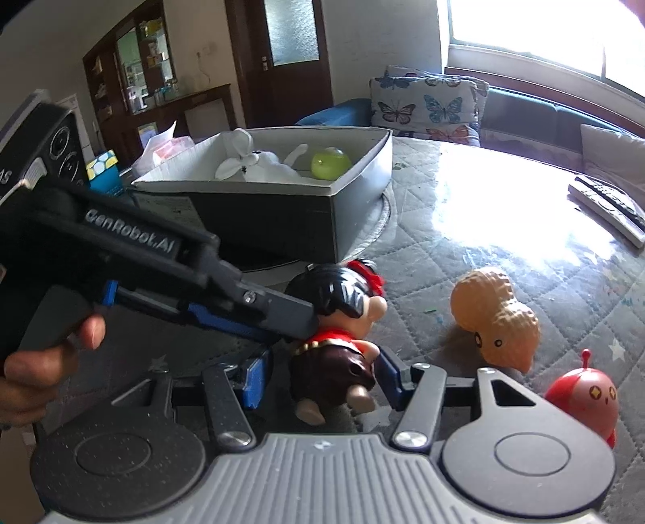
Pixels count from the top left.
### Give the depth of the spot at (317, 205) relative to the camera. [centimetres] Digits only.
22.1

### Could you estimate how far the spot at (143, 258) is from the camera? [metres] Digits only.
0.086

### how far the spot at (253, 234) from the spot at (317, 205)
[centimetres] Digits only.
8.0

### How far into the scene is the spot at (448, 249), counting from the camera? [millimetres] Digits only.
258

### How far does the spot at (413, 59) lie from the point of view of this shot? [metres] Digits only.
1.448

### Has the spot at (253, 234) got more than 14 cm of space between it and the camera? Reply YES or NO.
YES

